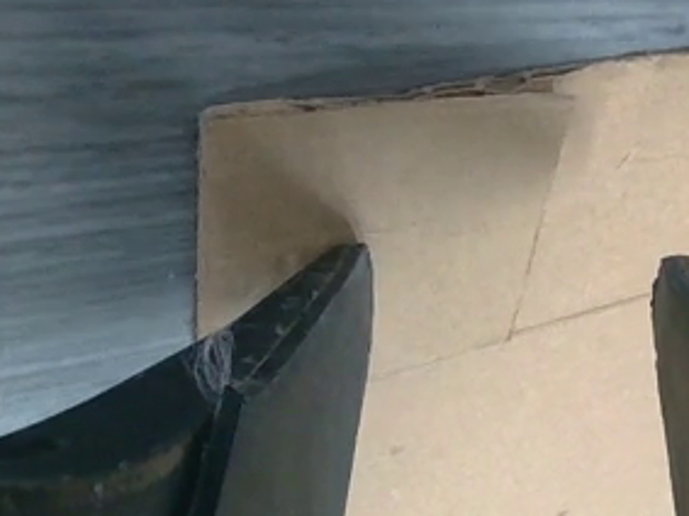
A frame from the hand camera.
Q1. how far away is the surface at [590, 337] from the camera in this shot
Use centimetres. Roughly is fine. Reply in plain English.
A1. 20 cm from the camera.

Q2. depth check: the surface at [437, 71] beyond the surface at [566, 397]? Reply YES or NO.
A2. NO

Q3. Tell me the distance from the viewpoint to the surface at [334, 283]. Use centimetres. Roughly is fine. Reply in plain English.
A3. Close to 13 cm.

